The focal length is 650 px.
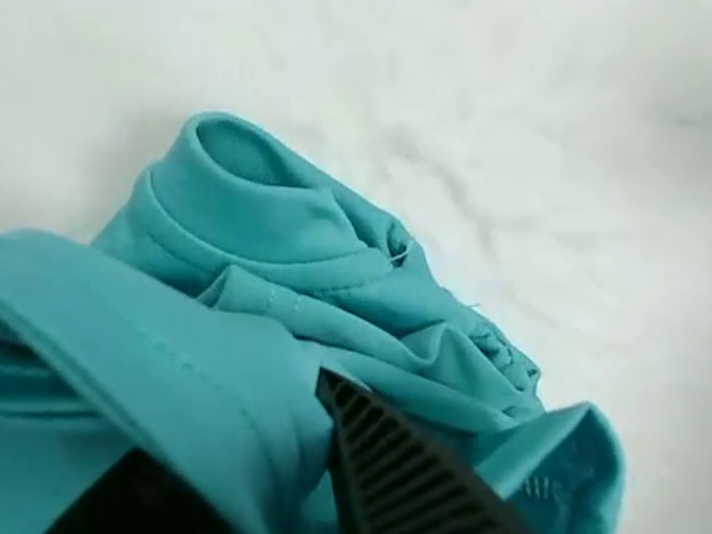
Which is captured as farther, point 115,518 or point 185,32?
point 185,32

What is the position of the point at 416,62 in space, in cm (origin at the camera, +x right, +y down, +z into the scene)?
(1.5, -5.1, 16.8)

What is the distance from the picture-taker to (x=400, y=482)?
94 mm

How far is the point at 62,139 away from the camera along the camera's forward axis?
17.3cm

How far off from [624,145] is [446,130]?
4.6 cm

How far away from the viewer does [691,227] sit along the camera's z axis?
0.18 m

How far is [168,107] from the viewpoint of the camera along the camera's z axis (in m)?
0.17

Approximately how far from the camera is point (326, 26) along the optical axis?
0.17 metres

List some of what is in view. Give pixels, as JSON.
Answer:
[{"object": "teal shirt", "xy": [303, 306]}]

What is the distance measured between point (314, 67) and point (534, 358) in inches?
3.98

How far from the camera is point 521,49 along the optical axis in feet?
0.55

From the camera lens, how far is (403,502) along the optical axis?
90mm

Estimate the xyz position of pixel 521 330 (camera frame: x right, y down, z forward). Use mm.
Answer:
(47, 18, 187)

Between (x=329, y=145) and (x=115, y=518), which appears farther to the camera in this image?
(x=329, y=145)

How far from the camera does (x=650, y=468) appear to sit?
0.653ft

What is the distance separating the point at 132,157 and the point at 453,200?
0.284 ft

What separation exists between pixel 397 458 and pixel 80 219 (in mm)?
122
